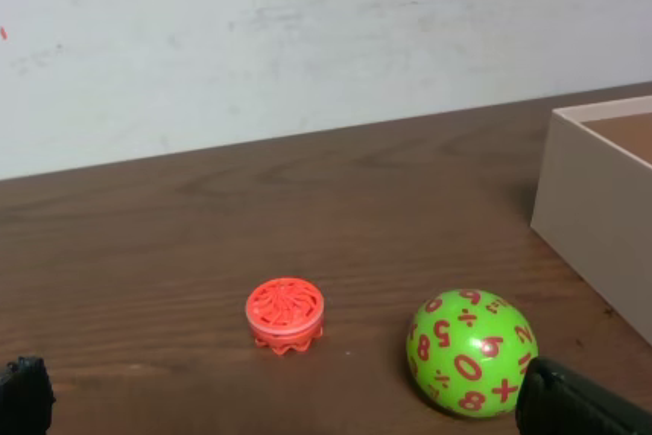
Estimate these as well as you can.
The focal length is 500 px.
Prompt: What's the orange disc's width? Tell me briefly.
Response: It's about 4.8 cm across.

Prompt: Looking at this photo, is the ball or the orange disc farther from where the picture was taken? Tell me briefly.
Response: That's the orange disc.

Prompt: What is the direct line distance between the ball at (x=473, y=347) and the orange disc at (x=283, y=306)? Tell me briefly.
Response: The distance is about 12.5 cm.

